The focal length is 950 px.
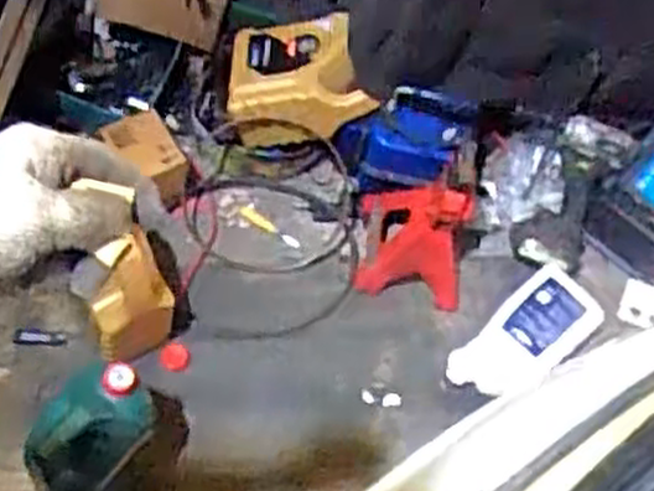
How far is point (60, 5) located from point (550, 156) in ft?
2.982

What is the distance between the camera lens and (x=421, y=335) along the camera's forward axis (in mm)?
1602

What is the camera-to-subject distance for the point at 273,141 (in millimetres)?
1599

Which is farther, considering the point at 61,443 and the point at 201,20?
the point at 201,20

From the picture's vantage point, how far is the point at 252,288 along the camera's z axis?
159.2 cm

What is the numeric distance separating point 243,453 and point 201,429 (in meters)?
0.074

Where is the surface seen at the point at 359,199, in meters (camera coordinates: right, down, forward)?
(0.055, -0.080, 1.658)

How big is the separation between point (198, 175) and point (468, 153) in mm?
461

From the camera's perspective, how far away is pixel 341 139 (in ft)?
5.225

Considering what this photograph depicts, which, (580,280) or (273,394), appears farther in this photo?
(580,280)

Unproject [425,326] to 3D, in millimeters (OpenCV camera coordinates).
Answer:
(160, 133, 1608)

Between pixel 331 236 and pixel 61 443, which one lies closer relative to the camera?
pixel 61 443

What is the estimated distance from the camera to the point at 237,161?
1639 mm

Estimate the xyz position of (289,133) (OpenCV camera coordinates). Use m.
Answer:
(-0.063, -0.186, 1.581)

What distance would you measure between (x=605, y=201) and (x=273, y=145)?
562mm

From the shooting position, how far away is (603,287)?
1.743m

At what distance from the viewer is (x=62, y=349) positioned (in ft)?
4.758

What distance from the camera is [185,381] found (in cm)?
148.8

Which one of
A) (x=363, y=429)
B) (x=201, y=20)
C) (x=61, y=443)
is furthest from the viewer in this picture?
(x=201, y=20)

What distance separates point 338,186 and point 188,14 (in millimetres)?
396

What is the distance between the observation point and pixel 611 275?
1.733 metres

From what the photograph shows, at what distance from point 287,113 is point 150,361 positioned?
0.455m

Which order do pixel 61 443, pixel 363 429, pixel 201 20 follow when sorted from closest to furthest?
1. pixel 61 443
2. pixel 363 429
3. pixel 201 20
